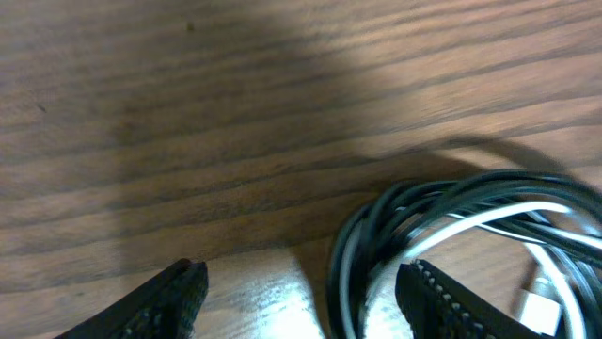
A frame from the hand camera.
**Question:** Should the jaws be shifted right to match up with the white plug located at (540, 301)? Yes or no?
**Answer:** yes

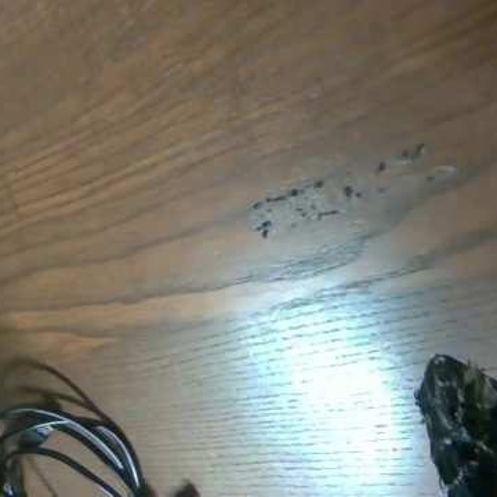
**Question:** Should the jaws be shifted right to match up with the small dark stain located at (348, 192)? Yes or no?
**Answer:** yes

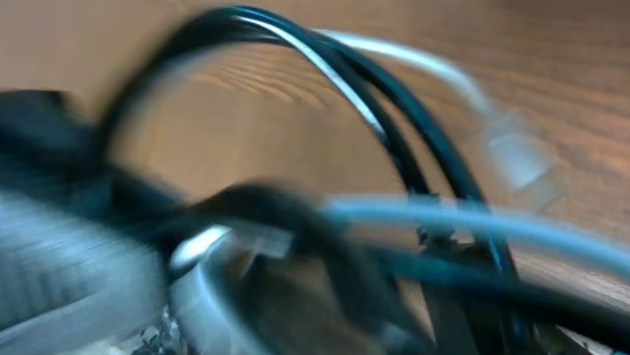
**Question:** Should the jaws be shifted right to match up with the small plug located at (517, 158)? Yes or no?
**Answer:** yes

